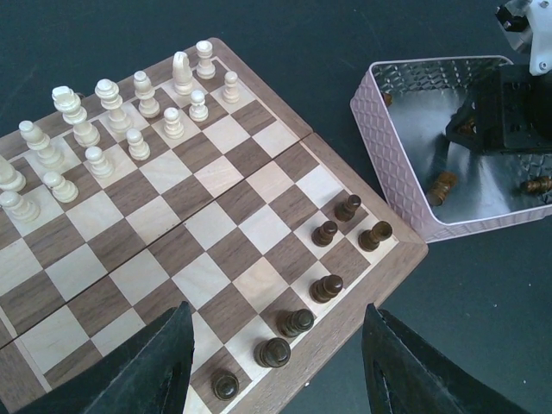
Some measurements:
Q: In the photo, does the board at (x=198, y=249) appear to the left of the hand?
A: yes
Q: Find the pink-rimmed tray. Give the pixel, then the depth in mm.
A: (x=387, y=143), 303 mm
